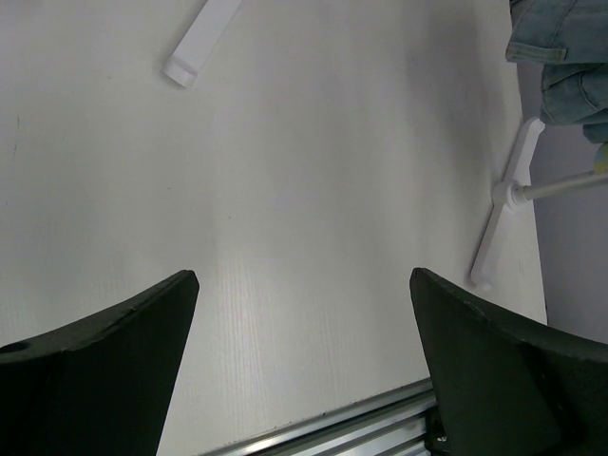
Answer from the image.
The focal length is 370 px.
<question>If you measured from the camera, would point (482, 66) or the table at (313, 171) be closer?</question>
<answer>table at (313, 171)</answer>
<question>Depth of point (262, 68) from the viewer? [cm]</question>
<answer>43.0</answer>
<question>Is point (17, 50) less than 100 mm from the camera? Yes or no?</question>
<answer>no</answer>
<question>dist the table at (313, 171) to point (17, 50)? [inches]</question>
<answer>11.8</answer>
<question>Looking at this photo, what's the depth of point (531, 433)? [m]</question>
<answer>0.071</answer>
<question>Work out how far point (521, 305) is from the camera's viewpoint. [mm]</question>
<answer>634</answer>
